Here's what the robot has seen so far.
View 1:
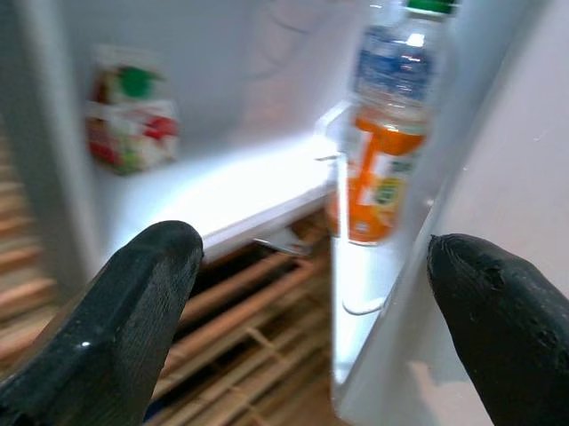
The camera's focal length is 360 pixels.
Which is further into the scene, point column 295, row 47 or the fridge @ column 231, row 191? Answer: point column 295, row 47
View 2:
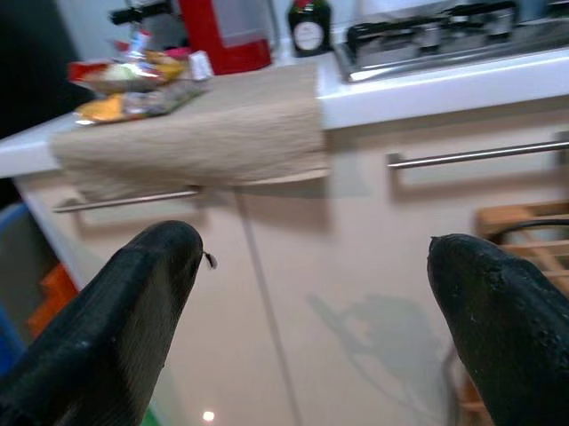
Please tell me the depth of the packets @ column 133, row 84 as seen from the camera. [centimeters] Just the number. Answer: 46.3
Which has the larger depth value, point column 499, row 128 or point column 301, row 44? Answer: point column 301, row 44
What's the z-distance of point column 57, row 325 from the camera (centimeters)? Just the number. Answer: 5.8
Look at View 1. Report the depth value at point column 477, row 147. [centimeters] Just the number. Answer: 9.8
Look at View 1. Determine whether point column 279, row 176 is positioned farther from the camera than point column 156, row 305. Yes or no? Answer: Yes.
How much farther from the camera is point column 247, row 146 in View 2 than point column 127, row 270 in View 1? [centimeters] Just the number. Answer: 34.4
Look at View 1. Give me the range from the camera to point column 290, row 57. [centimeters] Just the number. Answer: 45.7
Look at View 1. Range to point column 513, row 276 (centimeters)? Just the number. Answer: 6.9
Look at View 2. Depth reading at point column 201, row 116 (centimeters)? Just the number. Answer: 42.2
